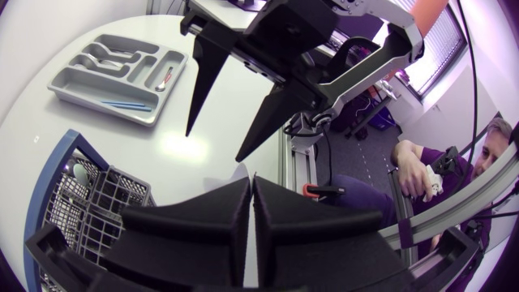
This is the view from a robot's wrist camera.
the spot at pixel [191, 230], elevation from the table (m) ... 0.30
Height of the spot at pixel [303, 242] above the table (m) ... 0.30
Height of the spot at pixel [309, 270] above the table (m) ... 0.31
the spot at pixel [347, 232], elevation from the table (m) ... 0.31
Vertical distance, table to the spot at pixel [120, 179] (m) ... 0.11
